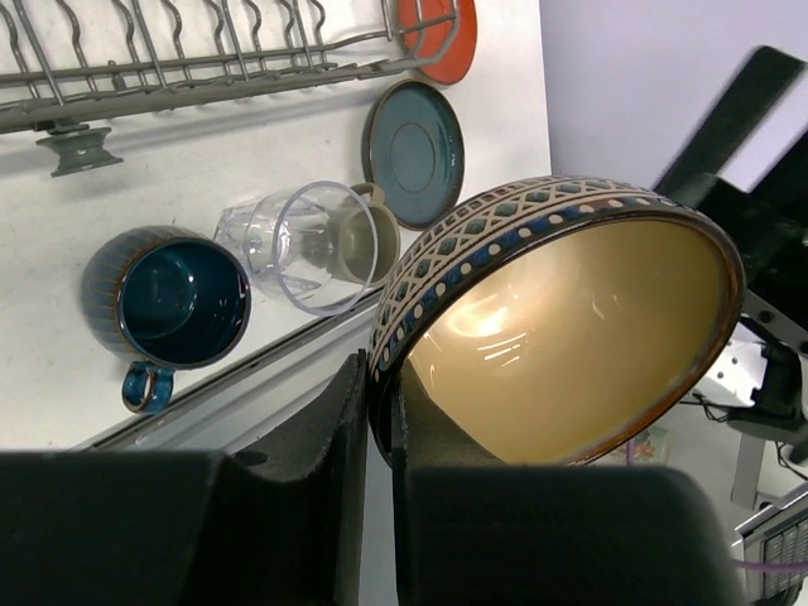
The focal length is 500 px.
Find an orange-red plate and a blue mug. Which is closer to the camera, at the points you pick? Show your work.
Orange-red plate: pixel (450, 70), depth ≈ 49.7 cm
Blue mug: pixel (164, 291), depth ≈ 31.7 cm
Compare the depths: 31.7 < 49.7
Closer: blue mug
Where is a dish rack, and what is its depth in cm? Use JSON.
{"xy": [153, 81], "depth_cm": 29.8}
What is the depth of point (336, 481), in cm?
6.2
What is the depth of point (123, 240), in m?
0.284
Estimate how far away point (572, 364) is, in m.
0.181
